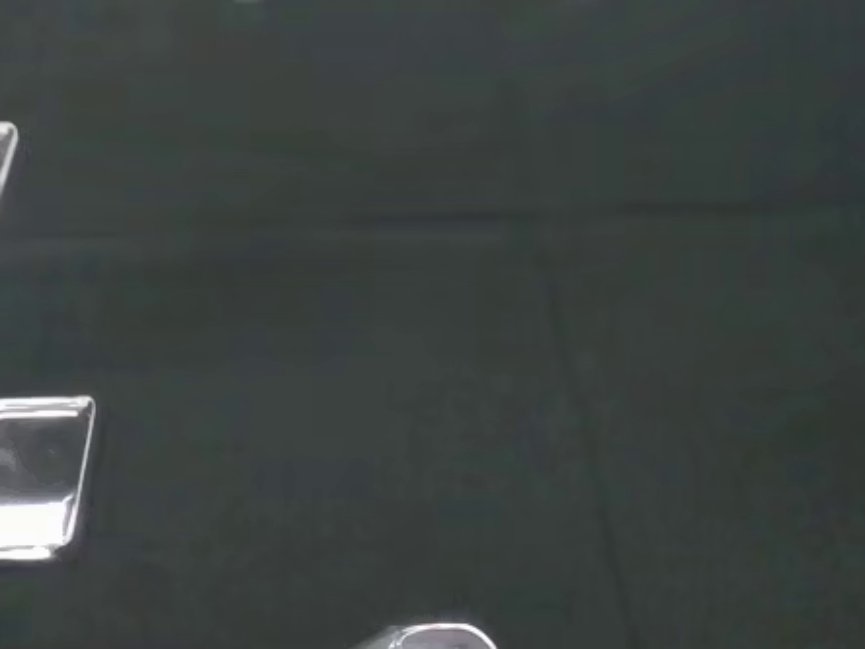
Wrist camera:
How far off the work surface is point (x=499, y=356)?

0.0 centimeters

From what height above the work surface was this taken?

46.7 centimeters

